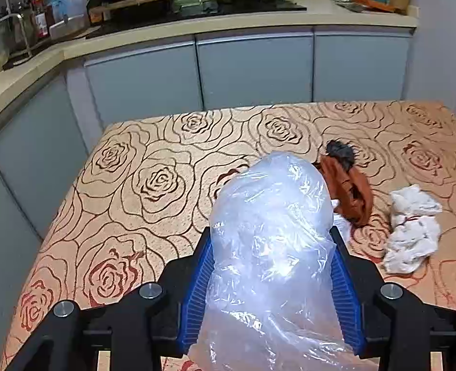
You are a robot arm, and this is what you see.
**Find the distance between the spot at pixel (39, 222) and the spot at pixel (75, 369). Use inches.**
Best guess: 28 inches.

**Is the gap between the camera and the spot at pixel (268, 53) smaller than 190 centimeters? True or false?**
True

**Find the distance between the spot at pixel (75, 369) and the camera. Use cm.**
5 centimeters.

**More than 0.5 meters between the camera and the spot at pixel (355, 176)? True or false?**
False

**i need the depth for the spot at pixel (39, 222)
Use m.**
It's roughly 0.63 meters from the lens.

